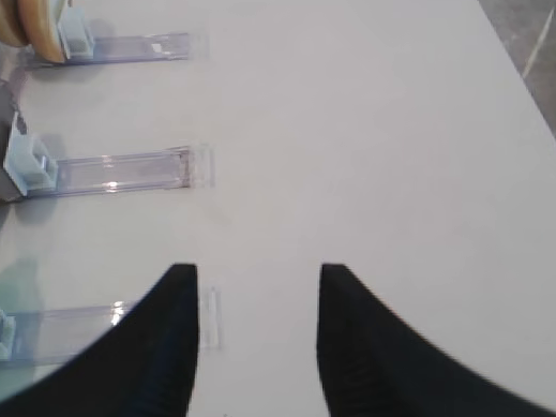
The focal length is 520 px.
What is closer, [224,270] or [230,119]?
[224,270]

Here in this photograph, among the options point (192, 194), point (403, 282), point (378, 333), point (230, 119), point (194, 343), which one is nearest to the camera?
point (378, 333)

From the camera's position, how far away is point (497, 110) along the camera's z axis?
1.433 ft

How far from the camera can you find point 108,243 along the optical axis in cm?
36.3

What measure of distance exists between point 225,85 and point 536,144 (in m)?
0.256

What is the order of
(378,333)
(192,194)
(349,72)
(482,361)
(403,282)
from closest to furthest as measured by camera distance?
(378,333) → (482,361) → (403,282) → (192,194) → (349,72)

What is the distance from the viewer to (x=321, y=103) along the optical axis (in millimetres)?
443

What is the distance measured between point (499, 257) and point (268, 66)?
0.820 ft

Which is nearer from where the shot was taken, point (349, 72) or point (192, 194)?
point (192, 194)

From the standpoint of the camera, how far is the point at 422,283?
0.348 m

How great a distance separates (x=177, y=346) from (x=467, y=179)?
344 millimetres

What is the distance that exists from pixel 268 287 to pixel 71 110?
0.765ft

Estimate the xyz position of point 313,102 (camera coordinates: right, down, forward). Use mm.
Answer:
(30, -90, 443)

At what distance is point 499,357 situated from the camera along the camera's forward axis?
0.321 m

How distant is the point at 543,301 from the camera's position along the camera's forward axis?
0.342 metres

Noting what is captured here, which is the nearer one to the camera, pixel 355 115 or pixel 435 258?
pixel 435 258

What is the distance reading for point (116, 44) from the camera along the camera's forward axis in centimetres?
48.4

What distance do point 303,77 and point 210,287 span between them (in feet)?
0.708

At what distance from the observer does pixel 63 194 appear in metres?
0.385

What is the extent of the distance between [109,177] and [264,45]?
0.196m

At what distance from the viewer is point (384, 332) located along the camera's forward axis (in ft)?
0.289

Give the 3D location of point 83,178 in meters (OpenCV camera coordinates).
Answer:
(-0.149, -0.023, 0.394)

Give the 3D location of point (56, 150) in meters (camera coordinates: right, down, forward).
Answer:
(-0.176, -0.046, 0.410)
